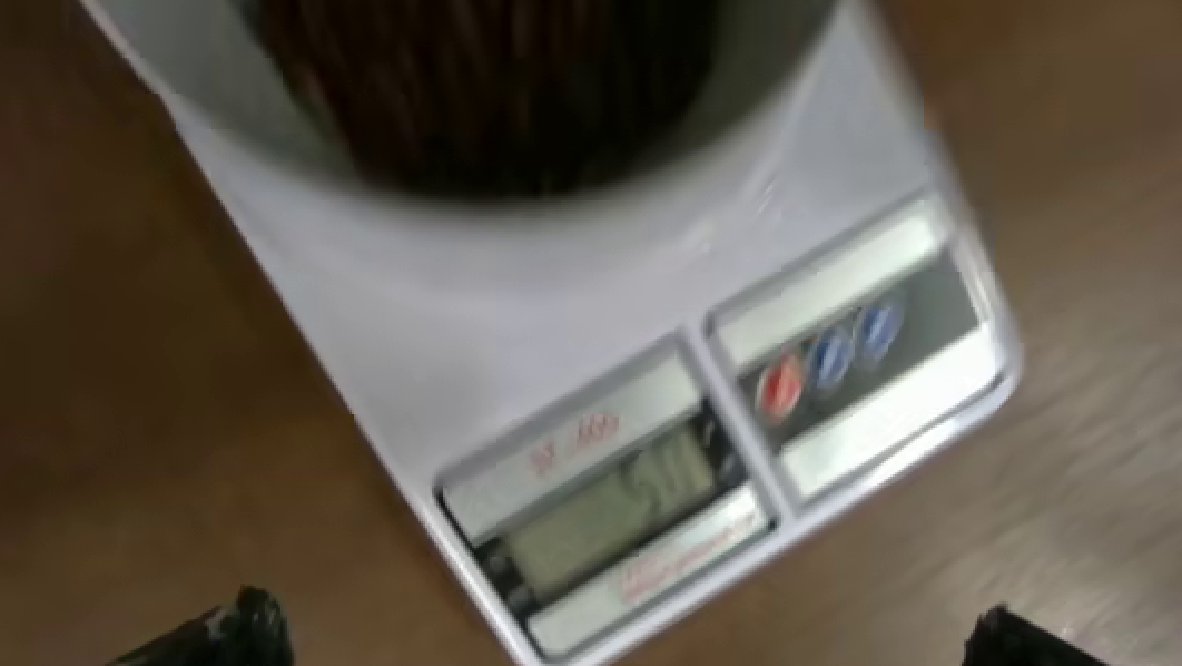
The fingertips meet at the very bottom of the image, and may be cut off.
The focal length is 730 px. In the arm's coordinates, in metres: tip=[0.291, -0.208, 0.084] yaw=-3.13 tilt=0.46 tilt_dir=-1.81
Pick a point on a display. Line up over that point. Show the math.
Display: pixel (631, 500)
Where the gripper would land: (594, 526)
Gap right in the picture ≈ 0.009 m
Gap up in the picture ≈ 0.006 m
Picture right, in the arm's axes = (cos(yaw), sin(yaw)) = (cos(-3.13), sin(-3.13)) = (-1.000, -0.012)
Picture up, in the arm's axes = (-sin(yaw), cos(yaw)) = (0.012, -1.000)
Move = gap right · picture right + gap up · picture up = 0.009 · (-1.000, -0.012) + 0.006 · (0.012, -1.000) = (-0.009, -0.006) m
New position = tip + move = (0.291, -0.208) + (-0.009, -0.006) = (0.282, -0.214) m
Length of the move = √((-0.009)² + (-0.006)²) = 0.011 m
Lined up to begin with (within 0.02 m)? 0.011 < 0.02, so yes
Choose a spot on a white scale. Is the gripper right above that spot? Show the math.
White scale: pixel (646, 366)
Where the gripper would land: (594, 526)
Gap right in the picture ≈ 0.011 m
Gap up in the picture ≈ 0.038 m
Picture right, in the arm's axes = (cos(yaw), sin(yaw)) = (cos(-3.13), sin(-3.13)) = (-1.000, -0.012)
Picture up, in the arm's axes = (-sin(yaw), cos(yaw)) = (0.012, -1.000)
Move = gap right · picture right + gap up · picture up = 0.011 · (-1.000, -0.012) + 0.038 · (0.012, -1.000) = (-0.011, -0.038) m
New position = tip + move = (0.291, -0.208) + (-0.011, -0.038) = (0.280, -0.246) m
Length of the move = √((-0.011)² + (-0.038)²) = 0.040 m
Lined up (within 0.02 m)? 0.040 ≥ 0.02, so no
